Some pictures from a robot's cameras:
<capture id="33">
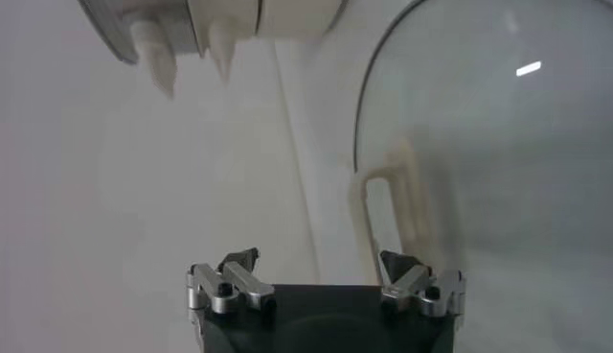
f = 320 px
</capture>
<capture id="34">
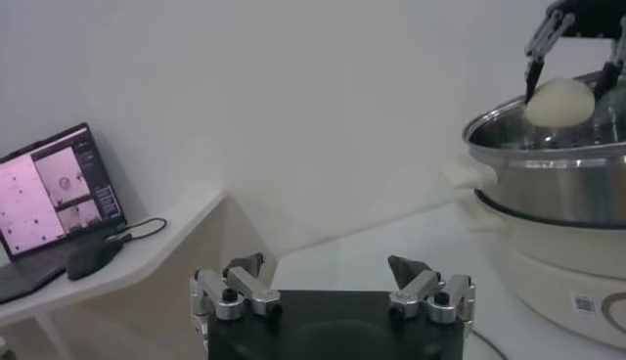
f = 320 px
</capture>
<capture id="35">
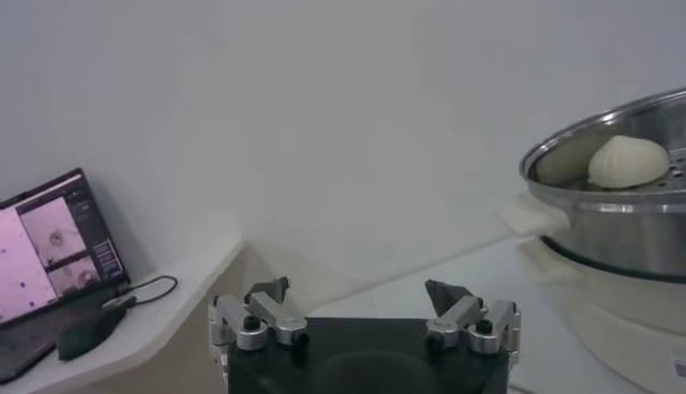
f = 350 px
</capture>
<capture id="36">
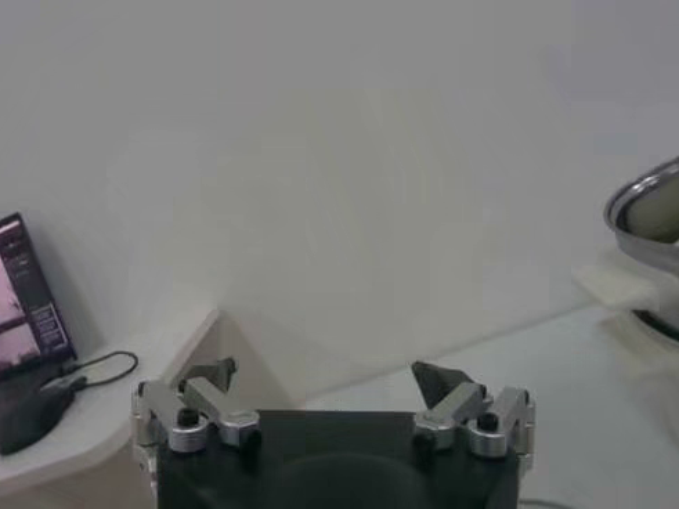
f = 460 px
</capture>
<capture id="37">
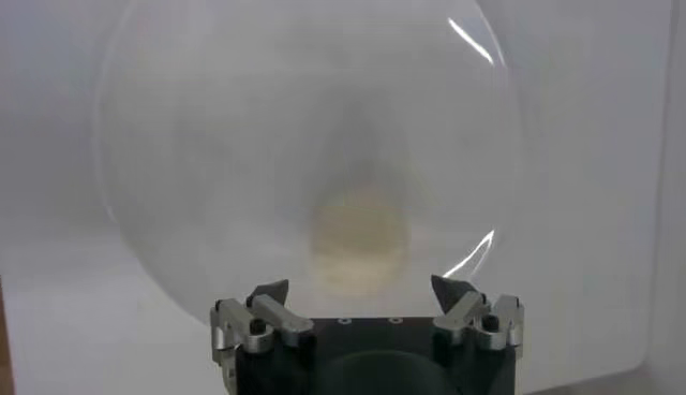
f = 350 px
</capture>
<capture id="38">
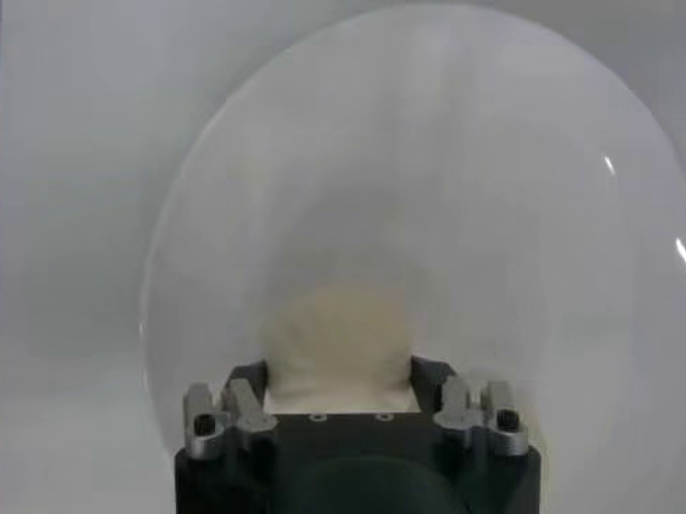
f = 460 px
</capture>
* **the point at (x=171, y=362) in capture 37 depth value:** 26.7 centimetres
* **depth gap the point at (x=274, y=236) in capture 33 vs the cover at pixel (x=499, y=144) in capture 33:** 44.7 centimetres
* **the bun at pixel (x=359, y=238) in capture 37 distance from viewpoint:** 29.0 centimetres
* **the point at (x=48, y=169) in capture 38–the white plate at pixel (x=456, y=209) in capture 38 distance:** 20.7 centimetres
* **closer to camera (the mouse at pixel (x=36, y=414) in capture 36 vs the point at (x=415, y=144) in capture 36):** the mouse at pixel (x=36, y=414) in capture 36
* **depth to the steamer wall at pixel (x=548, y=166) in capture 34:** 28.2 centimetres
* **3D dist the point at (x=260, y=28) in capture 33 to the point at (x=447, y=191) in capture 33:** 22.4 centimetres
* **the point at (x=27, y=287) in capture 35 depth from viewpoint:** 73.9 centimetres
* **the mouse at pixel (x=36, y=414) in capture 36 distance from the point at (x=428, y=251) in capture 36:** 53.0 centimetres
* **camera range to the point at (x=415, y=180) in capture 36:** 64.8 centimetres
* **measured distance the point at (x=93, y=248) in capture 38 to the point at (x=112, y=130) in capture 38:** 5.8 centimetres
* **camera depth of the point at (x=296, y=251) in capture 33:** 63.5 centimetres
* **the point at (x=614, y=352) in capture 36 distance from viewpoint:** 37.6 centimetres
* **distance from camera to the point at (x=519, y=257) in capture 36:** 67.0 centimetres
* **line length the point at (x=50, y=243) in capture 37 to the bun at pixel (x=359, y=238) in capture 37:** 22.0 centimetres
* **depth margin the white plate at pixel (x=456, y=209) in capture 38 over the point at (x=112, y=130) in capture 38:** 3.6 centimetres
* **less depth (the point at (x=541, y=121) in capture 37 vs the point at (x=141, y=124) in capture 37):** the point at (x=141, y=124) in capture 37
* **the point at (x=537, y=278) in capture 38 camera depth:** 26.8 centimetres
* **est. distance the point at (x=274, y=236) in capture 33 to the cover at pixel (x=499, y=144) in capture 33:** 49.9 centimetres
